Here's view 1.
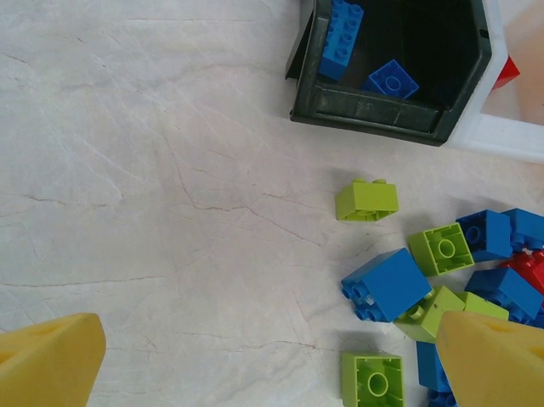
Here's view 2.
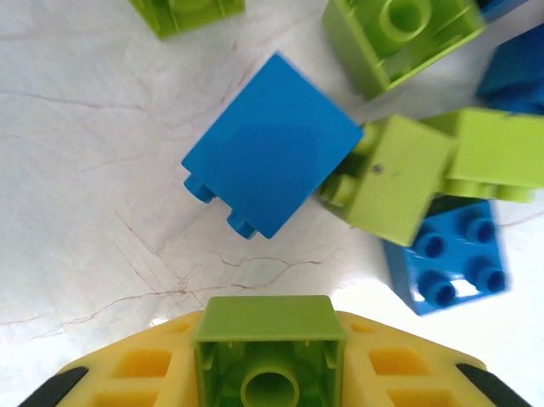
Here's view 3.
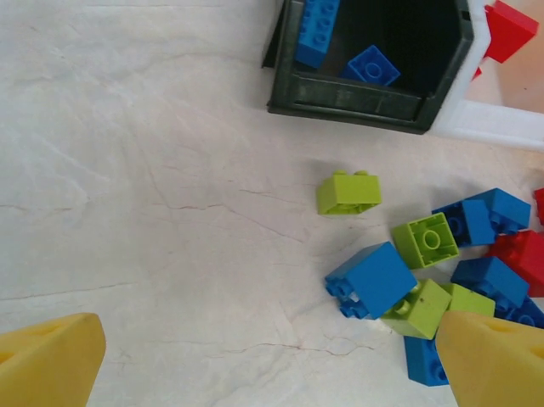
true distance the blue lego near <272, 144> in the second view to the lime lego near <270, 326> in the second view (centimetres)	4.5
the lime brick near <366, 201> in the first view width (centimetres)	4.3
